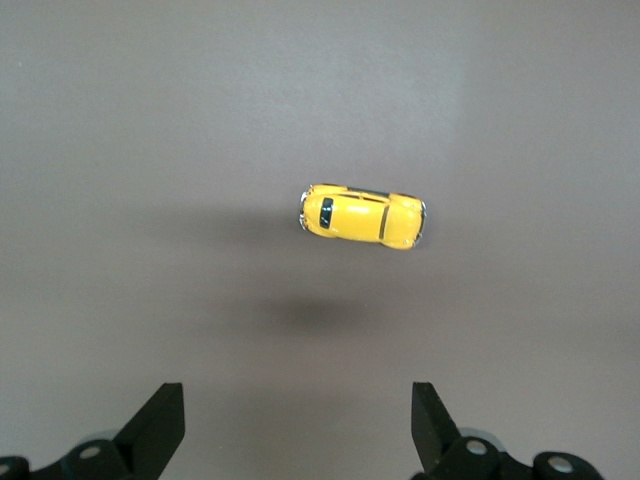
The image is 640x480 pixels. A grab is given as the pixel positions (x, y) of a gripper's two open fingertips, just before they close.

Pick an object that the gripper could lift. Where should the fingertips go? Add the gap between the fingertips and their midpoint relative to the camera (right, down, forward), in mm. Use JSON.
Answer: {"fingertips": [[355, 248], [369, 179]], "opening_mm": 64, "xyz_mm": [35, -27, 349]}

